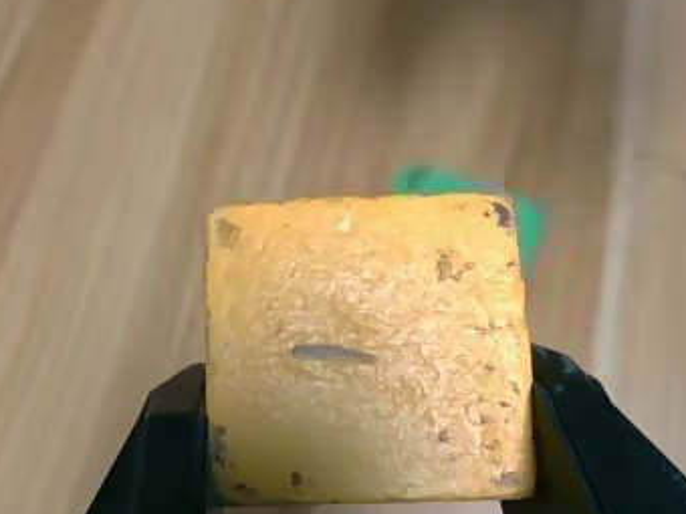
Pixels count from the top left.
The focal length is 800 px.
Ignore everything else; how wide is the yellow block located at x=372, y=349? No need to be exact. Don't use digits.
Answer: Four centimetres
